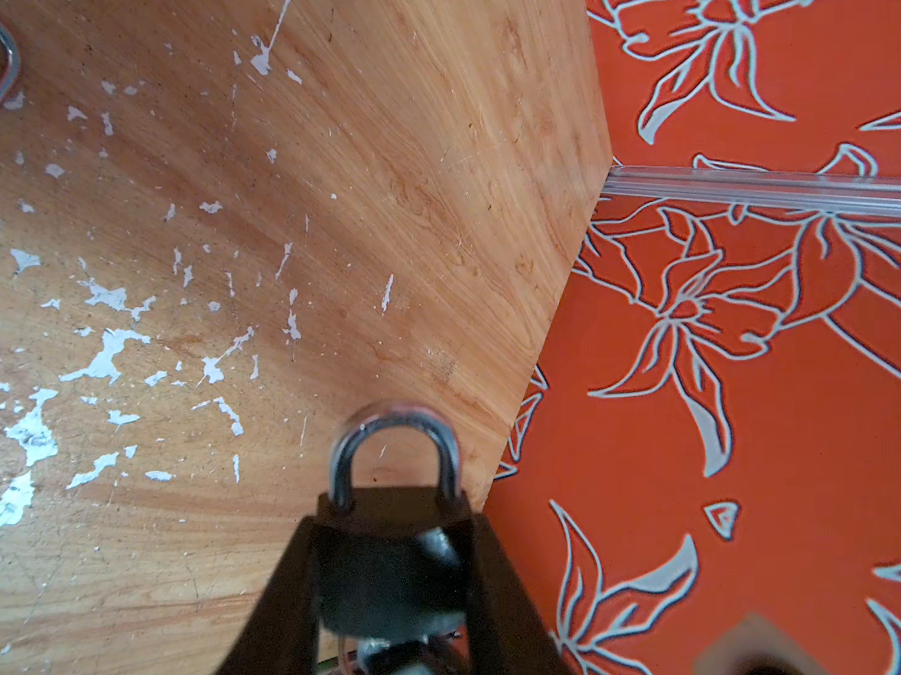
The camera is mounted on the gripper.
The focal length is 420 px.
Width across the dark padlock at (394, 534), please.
About 3.2 centimetres

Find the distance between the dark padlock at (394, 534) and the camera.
About 8.2 centimetres

